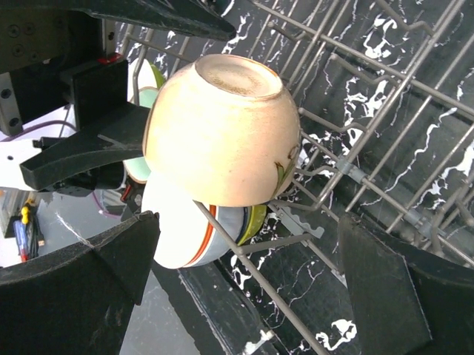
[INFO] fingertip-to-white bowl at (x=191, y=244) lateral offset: left 5.8 cm
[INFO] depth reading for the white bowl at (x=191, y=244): 29.9 cm
